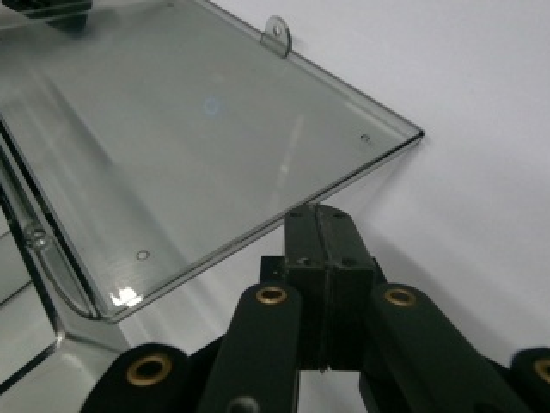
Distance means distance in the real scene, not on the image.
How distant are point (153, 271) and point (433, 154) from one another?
11.2cm

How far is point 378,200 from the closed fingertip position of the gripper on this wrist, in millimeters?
36

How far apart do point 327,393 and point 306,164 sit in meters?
0.082

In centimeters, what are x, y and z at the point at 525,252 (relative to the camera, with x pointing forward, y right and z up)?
(11.4, 7.7, -1.4)

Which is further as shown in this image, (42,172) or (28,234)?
(42,172)

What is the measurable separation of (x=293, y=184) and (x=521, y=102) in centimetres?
9.3

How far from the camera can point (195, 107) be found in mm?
178

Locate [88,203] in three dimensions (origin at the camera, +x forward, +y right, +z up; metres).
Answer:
(0.158, -0.079, 0.001)

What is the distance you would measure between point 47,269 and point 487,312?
119mm

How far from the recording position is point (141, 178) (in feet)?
0.529

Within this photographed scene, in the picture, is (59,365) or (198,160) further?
(198,160)

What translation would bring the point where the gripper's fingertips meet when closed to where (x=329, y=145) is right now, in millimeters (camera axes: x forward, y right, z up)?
(38, 13, 31)

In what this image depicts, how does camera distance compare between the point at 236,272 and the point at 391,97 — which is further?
the point at 391,97

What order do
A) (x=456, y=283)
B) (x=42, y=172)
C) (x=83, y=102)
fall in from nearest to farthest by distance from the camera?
1. (x=456, y=283)
2. (x=42, y=172)
3. (x=83, y=102)

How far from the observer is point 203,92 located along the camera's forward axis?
0.183 m

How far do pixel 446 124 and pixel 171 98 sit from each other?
0.415 feet

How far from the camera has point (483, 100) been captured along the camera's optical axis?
146 mm

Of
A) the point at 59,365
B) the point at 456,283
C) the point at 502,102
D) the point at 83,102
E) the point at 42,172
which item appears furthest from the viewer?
the point at 83,102

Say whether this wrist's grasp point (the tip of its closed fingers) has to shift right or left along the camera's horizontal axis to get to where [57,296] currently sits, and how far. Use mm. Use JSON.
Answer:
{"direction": "left", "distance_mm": 59}

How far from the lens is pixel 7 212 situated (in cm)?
10.3

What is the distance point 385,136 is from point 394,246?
4.7 centimetres

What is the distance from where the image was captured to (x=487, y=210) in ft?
0.403

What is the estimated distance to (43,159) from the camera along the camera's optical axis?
0.177 m

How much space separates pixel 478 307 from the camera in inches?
4.28

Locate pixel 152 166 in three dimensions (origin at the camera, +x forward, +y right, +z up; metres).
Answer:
(0.164, -0.054, 0.018)

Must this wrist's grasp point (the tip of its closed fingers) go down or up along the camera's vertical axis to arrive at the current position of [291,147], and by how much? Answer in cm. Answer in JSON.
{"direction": "up", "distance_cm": 3.1}

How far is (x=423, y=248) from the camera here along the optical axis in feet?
0.396
